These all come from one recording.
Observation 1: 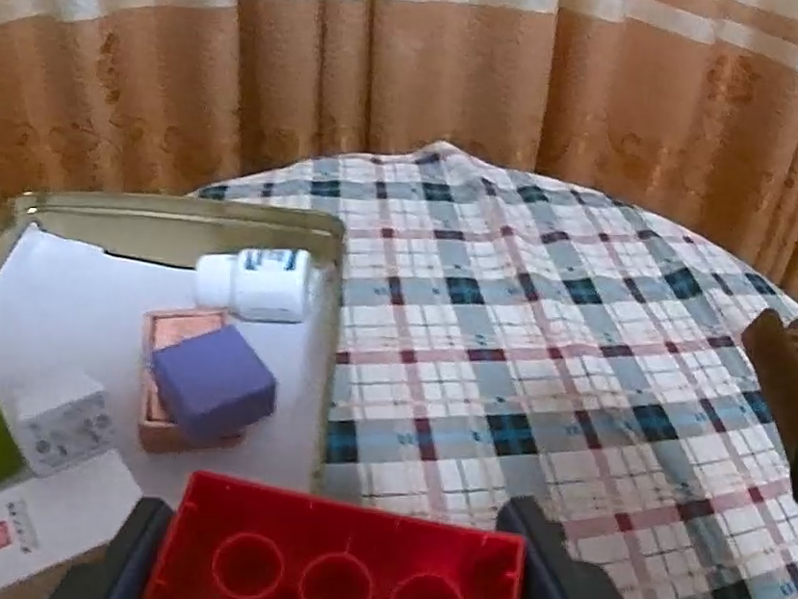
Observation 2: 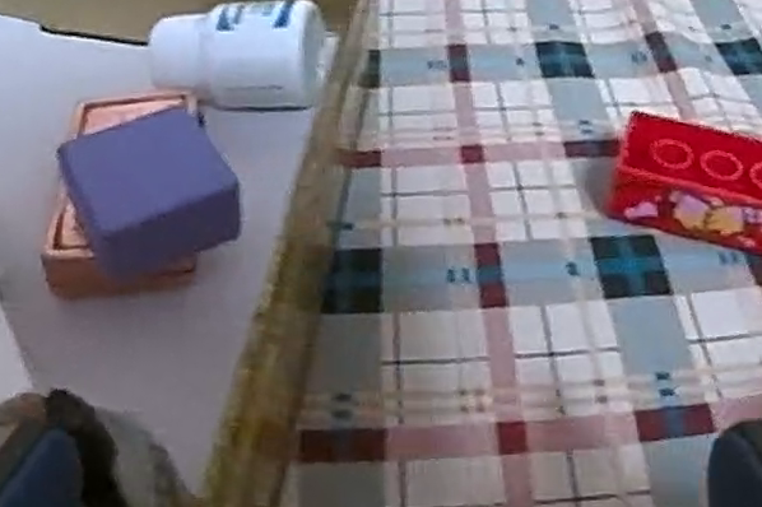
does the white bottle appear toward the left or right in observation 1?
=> left
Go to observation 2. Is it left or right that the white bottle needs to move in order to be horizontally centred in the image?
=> right
